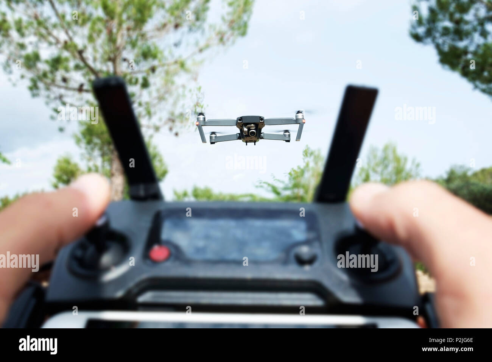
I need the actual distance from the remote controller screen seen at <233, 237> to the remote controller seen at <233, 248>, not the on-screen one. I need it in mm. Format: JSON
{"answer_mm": 6}

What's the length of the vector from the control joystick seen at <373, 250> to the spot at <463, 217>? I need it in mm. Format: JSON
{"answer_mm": 54}

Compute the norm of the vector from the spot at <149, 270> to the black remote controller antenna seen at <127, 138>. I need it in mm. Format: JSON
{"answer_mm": 63}

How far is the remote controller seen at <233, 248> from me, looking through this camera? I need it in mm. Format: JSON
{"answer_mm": 258}

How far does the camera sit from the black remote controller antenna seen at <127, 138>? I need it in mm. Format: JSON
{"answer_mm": 277}

